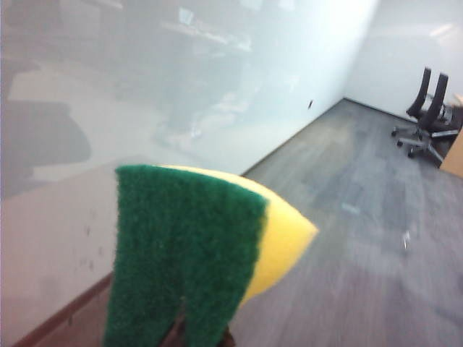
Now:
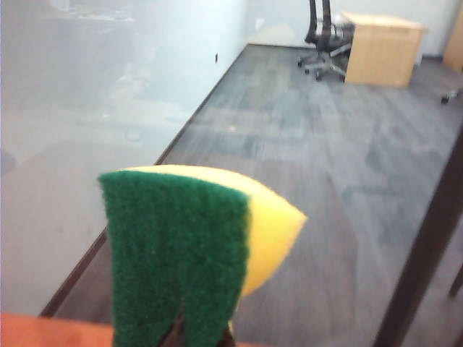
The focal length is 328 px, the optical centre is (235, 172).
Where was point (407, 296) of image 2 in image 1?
out of view
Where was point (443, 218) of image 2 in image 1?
out of view
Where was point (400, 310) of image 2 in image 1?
out of view
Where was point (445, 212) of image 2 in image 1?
out of view
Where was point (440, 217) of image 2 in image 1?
out of view
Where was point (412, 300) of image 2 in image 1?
out of view
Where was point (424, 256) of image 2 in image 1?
out of view
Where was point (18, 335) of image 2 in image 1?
out of view
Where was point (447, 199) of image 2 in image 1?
out of view
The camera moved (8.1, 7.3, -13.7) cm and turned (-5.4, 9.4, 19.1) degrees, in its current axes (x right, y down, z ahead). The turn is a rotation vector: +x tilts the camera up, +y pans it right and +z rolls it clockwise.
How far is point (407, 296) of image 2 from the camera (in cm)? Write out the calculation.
In image 1: out of view, so can't triangulate
Estimated depth ≈ 42.1 cm
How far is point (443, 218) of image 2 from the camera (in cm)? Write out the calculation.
In image 1: out of view, so can't triangulate
Estimated depth ≈ 35.6 cm
